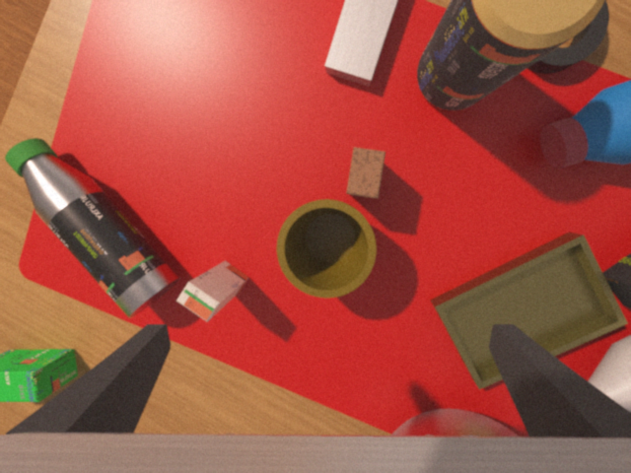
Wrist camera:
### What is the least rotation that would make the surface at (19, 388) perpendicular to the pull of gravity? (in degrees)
0 degrees.

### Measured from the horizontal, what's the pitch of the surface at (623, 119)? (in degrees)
28 degrees.

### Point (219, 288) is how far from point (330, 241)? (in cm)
8.9 centimetres.

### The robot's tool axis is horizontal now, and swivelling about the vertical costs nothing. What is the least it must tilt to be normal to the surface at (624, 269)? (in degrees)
0 degrees.

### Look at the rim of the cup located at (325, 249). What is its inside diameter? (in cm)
5.3 centimetres.

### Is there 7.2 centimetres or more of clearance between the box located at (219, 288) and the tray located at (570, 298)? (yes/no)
Yes.

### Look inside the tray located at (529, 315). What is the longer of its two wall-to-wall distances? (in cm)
10.4 centimetres.

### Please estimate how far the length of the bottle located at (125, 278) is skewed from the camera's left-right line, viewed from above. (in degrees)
49 degrees.

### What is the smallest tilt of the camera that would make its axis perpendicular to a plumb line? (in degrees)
81 degrees.

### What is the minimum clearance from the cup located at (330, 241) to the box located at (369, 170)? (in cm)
0.6 centimetres.

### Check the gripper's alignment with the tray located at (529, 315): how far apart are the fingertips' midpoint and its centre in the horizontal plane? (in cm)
14.4 centimetres.

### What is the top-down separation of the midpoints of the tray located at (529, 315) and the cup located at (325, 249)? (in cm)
15.4 centimetres.

